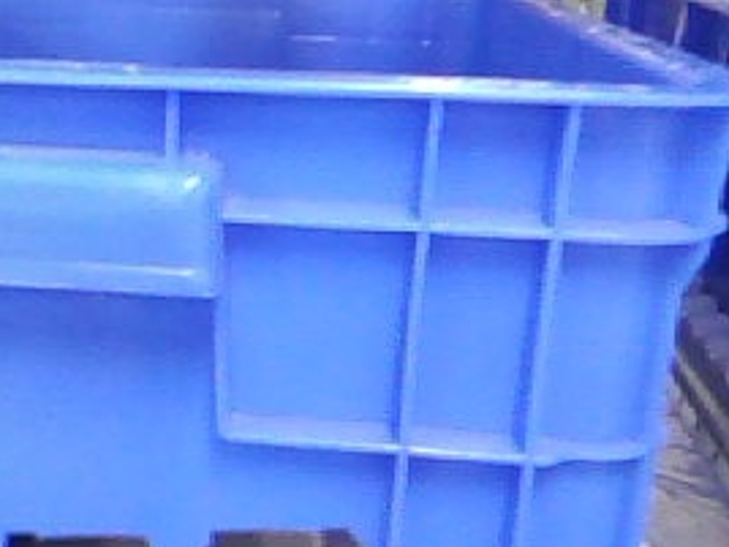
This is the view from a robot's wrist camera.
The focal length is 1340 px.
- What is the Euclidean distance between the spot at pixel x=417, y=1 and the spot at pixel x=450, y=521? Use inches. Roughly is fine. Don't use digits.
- Fifteen inches
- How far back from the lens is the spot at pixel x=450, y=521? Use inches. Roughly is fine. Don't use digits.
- Twelve inches
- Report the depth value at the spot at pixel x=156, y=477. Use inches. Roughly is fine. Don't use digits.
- Eleven inches
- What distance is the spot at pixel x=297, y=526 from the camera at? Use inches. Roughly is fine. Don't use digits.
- Twelve inches
